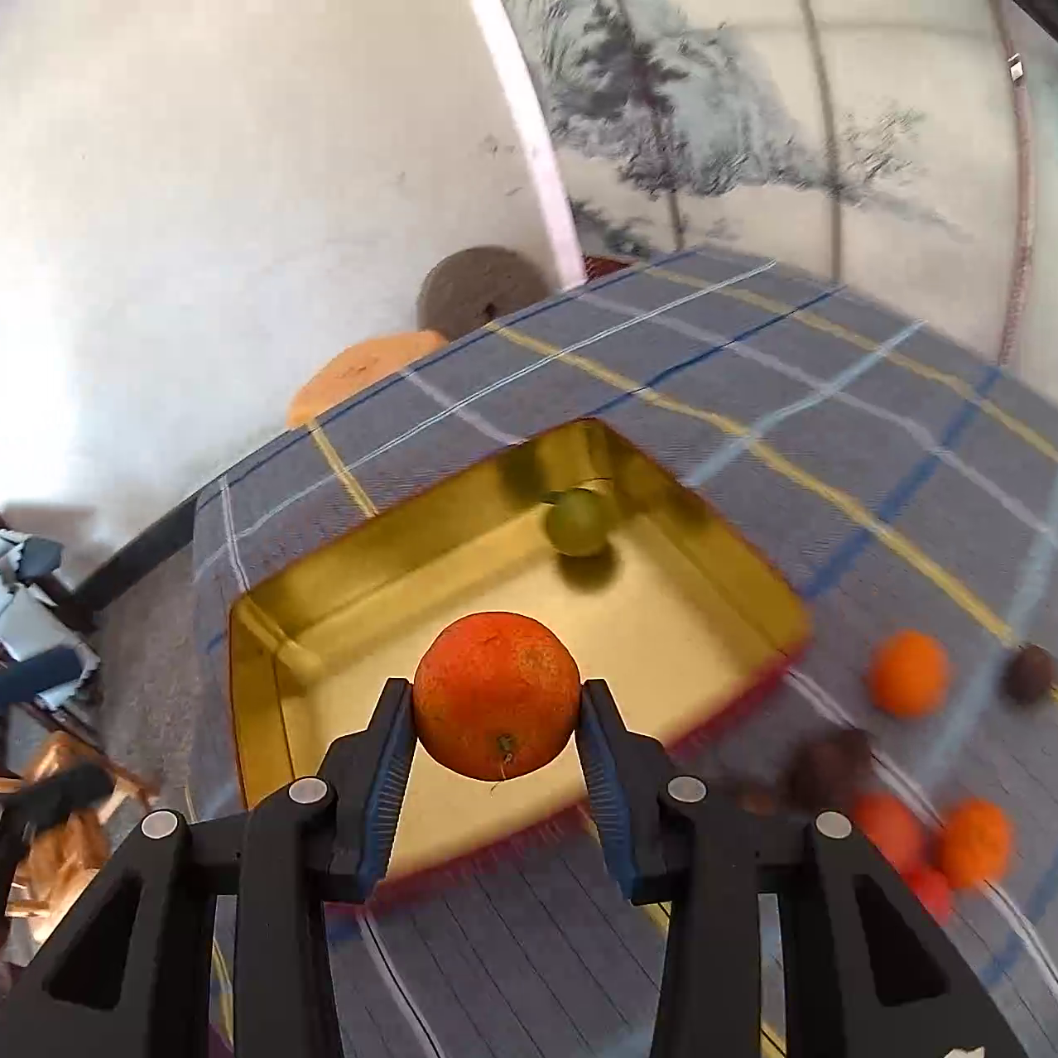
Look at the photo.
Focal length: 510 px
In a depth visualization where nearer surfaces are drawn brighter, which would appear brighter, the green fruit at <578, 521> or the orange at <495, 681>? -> the orange
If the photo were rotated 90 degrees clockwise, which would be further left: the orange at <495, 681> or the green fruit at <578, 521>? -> the orange
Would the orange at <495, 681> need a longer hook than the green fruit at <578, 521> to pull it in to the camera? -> no
